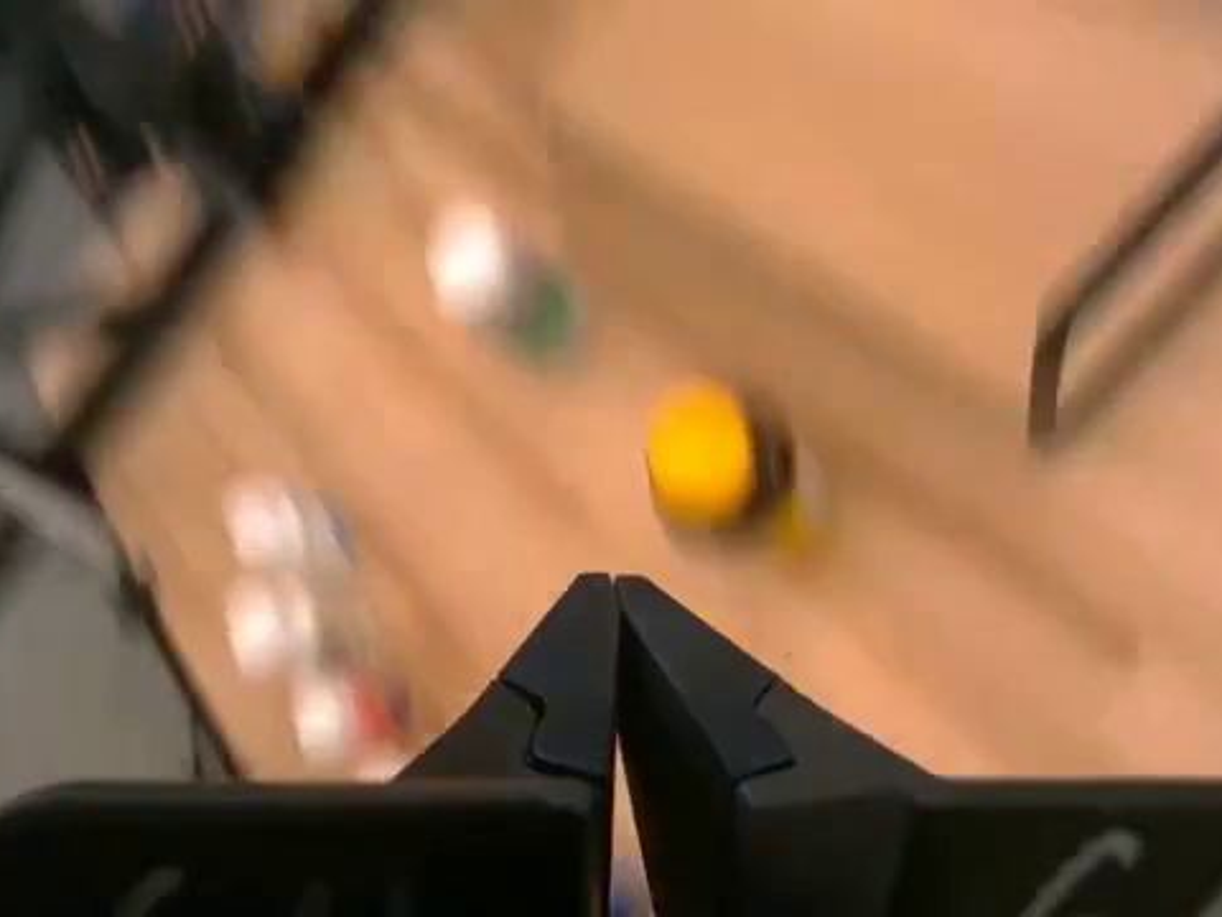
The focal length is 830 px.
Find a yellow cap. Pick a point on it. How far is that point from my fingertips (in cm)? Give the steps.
Where the fingertips would meet: at (623, 603), depth ≈ 10.9 cm
Yellow cap: at (703, 449), depth ≈ 36.0 cm
Ahead = object depth - fingertip depth = 36.0 - 10.9 = 25.1 cm
Right of the fingertips ≈ 5.9 cm
Down from the fingertips ≈ -2.4 cm
Total distance = √(ahead² + right² + down²) = √(25.1² + 5.9² + (-2.4)²) = 25.9 cm
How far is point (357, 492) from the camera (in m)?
0.615
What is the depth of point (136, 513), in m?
0.733
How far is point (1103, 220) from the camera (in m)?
0.377
